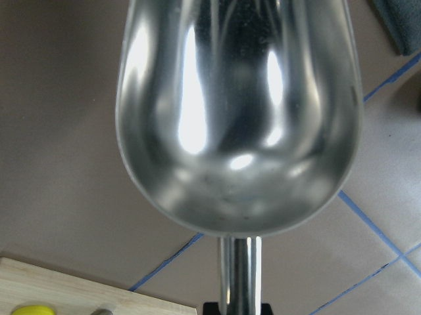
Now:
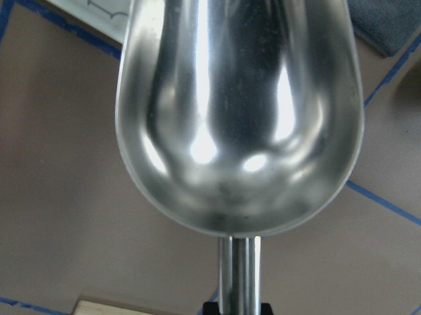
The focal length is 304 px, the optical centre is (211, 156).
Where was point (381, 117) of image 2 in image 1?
[374, 116]
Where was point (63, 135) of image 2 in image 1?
[14, 53]
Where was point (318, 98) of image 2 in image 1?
moved
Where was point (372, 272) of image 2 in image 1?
[314, 261]
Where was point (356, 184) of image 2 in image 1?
hidden
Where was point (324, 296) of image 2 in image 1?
[265, 278]
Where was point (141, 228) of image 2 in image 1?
[94, 186]
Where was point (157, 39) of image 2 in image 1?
moved
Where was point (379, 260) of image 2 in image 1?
[324, 251]
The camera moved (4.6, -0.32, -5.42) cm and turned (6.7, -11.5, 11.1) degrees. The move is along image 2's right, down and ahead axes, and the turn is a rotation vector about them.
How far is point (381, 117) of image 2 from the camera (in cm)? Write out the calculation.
In image 1: (374, 116)
Lens distortion: small
With the camera's turn undone = (374, 116) rotated by (-6.7, 11.5, -11.1) degrees = (450, 108)
Disparity in x = 450 - 381 = 69 px
Pixels from centre = 450 - 211 = 239 px
Depth = (focal length * move right - pixels from centre * move ahead) / disparity = (304 * 4.6 - 239 * (-5.42)) / 69 = (1398.4 - (-1295.38)) / 69 = 2693.78 / 69 = 39.0 cm
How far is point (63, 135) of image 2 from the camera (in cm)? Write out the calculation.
In image 1: (14, 53)
Lens distortion: small
With the camera's turn undone = (14, 53) rotated by (-6.7, 11.5, -11.1) degrees = (84, 128)
Disparity in x = 84 - 63 = 21 px
Pixels from centre = 84 - 211 = -127 px
Depth = (focal length * move right - pixels from centre * move ahead) / disparity = (304 * 4.6 - (-127) * (-5.42)) / 21 = (1398.4 - 688.34) / 21 = 710.06 / 21 = 33.8 cm
